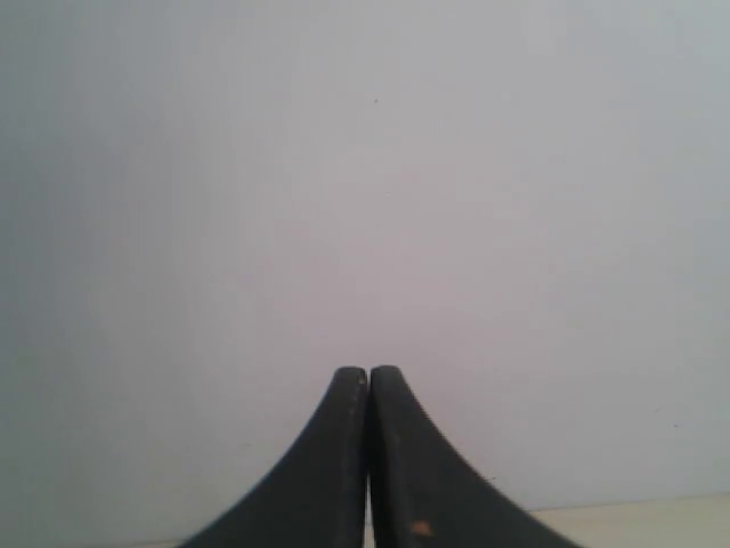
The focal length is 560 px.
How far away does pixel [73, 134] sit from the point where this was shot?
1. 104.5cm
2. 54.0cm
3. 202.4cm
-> 2.
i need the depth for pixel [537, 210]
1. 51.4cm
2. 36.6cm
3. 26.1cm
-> 1.
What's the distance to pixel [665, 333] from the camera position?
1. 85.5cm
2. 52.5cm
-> 2.
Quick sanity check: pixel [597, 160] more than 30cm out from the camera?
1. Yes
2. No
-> 1.
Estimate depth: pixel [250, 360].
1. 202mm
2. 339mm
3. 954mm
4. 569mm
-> 4.
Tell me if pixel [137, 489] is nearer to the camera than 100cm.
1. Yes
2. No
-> 1.
